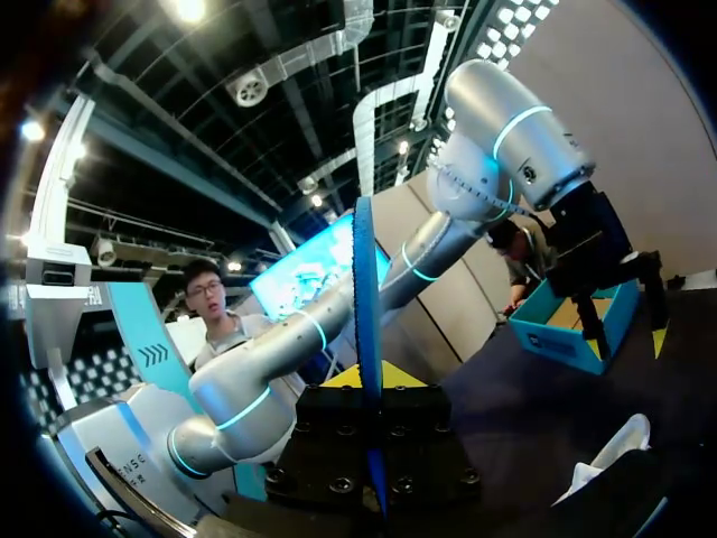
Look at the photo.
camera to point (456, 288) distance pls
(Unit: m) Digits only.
2.13
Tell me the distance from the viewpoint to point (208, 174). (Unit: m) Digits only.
4.16
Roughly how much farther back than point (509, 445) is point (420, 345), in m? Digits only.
1.55
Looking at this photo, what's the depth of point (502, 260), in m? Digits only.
2.23
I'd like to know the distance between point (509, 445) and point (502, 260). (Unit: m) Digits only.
2.18
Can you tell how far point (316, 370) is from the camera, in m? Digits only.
2.00
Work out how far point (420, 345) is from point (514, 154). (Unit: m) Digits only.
1.91
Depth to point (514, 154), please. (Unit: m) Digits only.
0.18
